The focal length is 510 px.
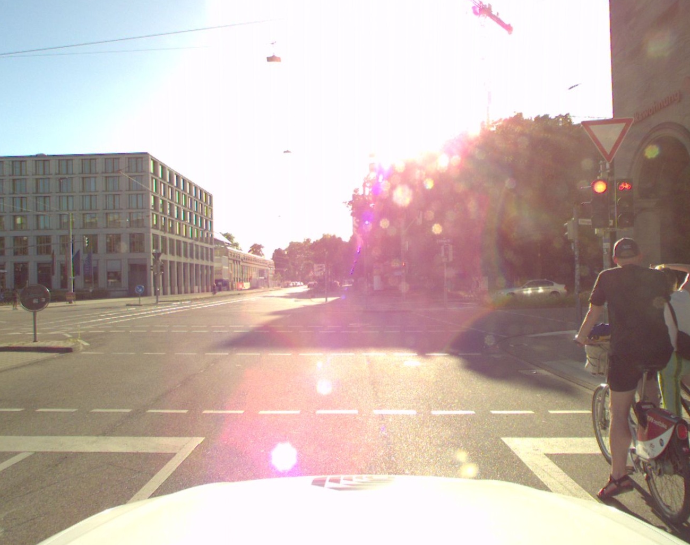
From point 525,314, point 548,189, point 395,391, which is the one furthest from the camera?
point 548,189

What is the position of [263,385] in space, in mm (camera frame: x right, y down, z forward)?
(-1258, 1706, 7839)

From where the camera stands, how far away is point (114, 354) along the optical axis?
1122 centimetres

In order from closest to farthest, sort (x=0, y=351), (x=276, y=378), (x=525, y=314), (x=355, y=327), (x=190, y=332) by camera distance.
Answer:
(x=276, y=378)
(x=0, y=351)
(x=190, y=332)
(x=355, y=327)
(x=525, y=314)

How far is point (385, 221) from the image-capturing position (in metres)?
46.7

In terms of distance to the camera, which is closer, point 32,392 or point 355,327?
point 32,392

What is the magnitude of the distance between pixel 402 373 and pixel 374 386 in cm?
124

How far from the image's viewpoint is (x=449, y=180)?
44.1 metres

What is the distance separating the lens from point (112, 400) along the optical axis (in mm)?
6929

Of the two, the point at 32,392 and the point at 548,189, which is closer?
the point at 32,392

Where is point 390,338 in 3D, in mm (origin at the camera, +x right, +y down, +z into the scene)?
(1250, 1831, 14273)

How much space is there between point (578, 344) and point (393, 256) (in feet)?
136

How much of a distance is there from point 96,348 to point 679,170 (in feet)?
51.2

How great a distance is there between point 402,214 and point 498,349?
1420 inches

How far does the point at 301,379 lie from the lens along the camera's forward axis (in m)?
8.33

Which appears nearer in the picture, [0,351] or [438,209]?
[0,351]

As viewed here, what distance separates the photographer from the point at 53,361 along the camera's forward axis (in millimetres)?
10333

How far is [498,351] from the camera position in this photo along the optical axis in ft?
37.9

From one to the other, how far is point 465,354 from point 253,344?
17.7ft

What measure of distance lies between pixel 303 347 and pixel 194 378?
431 centimetres

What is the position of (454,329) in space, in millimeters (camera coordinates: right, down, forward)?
(3517, 1824, 16692)

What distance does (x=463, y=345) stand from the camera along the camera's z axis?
12.6 meters

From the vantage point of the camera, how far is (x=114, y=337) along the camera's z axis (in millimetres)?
14884
